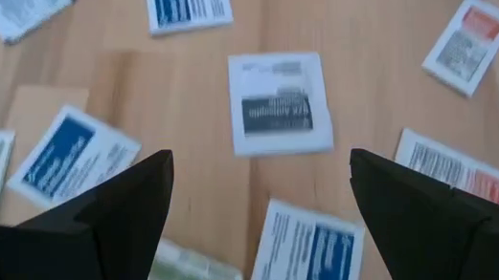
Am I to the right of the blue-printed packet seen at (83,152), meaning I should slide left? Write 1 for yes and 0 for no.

1

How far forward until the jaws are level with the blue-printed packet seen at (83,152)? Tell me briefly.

The blue-printed packet seen at (83,152): 48mm.

